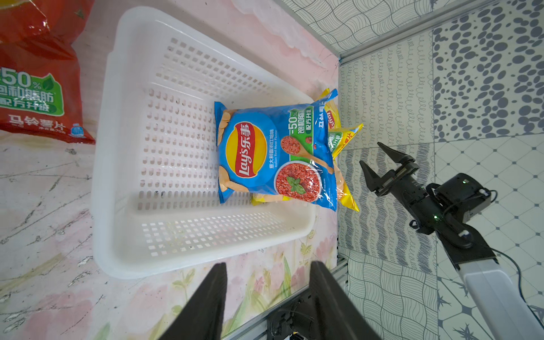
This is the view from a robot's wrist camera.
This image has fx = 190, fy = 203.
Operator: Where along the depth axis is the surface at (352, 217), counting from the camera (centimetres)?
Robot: 72.0cm
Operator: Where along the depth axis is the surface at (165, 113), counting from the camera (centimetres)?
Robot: 30.0cm
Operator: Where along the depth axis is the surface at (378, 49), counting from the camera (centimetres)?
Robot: 67.2cm
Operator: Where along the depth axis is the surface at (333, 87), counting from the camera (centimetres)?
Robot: 67.0cm
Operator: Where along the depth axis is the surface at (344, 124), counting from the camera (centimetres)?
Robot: 76.1cm
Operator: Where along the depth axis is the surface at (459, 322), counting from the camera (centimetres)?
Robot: 49.9cm
